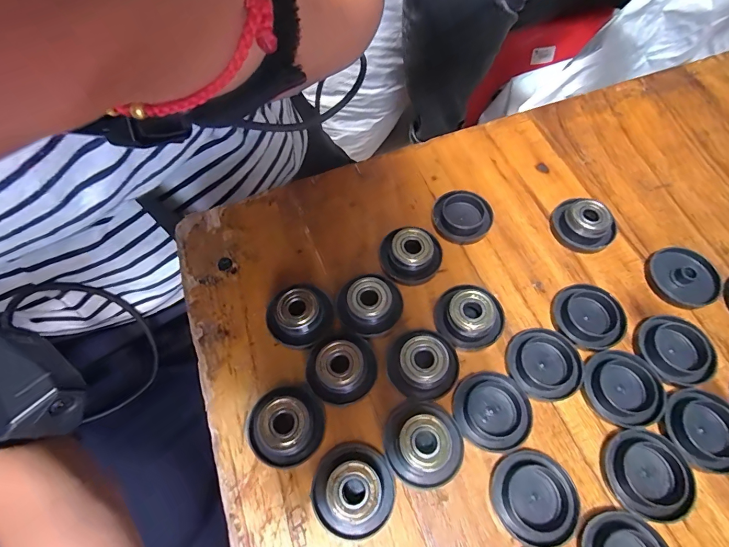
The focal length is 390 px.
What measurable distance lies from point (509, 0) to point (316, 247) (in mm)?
383

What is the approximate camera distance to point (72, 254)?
261 mm

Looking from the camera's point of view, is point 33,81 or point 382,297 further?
point 382,297

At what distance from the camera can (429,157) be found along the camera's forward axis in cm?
24.2

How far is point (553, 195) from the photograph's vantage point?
0.23 meters

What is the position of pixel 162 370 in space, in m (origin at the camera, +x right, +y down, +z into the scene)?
(-0.177, 0.085, 0.343)

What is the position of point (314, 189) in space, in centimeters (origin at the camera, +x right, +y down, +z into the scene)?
(-3.0, -5.1, 23.6)

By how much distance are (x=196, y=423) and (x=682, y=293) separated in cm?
36.3

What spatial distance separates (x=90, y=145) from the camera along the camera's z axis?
18.9cm

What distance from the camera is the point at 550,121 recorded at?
25.6 centimetres

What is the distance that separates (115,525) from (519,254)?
247mm

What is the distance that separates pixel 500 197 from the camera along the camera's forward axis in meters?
0.23

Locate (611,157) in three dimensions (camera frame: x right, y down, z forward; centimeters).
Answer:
(15.2, -7.2, 24.1)

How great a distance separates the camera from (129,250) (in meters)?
0.27

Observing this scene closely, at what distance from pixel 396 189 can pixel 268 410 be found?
14.1 centimetres

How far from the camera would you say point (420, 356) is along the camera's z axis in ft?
0.57

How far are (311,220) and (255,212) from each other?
0.03m

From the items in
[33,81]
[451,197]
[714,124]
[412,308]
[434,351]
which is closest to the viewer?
[33,81]

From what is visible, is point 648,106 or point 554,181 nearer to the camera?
point 554,181

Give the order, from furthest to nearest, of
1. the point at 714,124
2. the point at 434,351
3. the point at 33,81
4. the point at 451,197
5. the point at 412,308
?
the point at 714,124 > the point at 451,197 > the point at 412,308 > the point at 434,351 > the point at 33,81

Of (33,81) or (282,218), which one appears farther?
(282,218)

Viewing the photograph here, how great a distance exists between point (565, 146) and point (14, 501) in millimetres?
356

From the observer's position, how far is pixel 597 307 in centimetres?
19.0
